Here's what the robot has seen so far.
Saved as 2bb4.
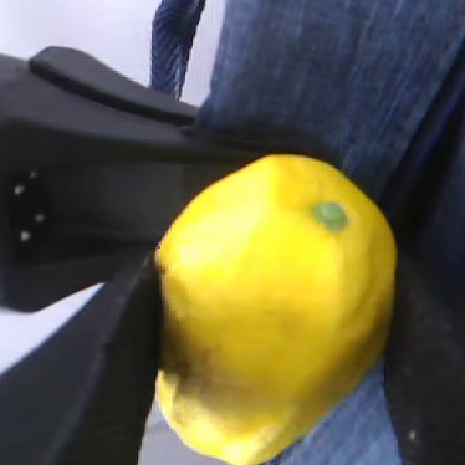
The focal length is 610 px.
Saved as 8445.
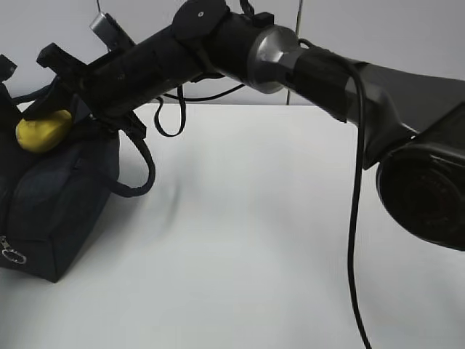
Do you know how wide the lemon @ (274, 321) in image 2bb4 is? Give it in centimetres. around 4 cm
